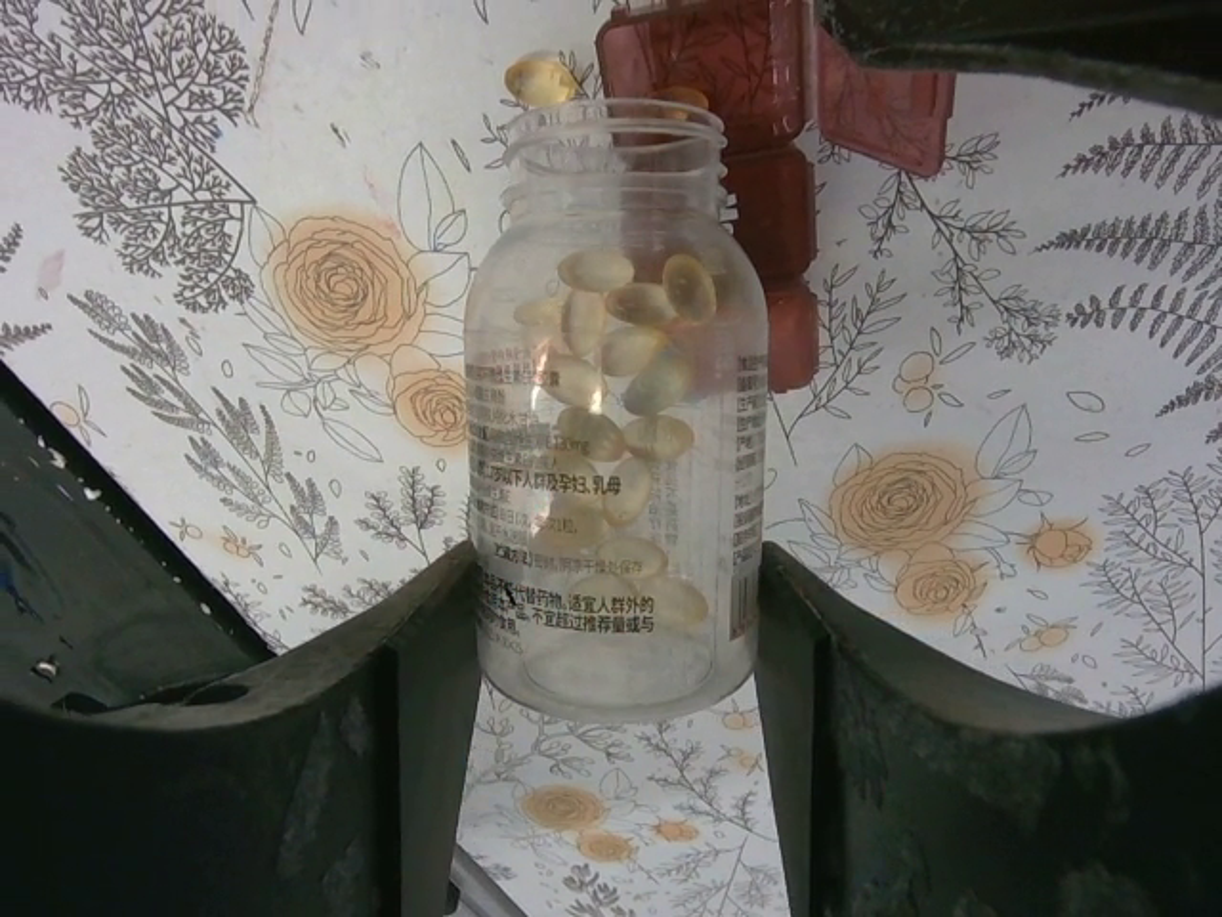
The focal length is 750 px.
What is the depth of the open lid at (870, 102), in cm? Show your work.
Physical size ~ 2.4 cm
Endpoints: (815, 83), (945, 128)
Size in the image = sqrt((945 - 815)**2 + (128 - 83)**2) = 138 px
Depth = focal length * physical size / size in the image = 750 * 2.4 / 138 = 13.0 cm
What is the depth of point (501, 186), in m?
0.178
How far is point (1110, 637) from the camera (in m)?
0.263
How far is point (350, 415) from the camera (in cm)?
22.0
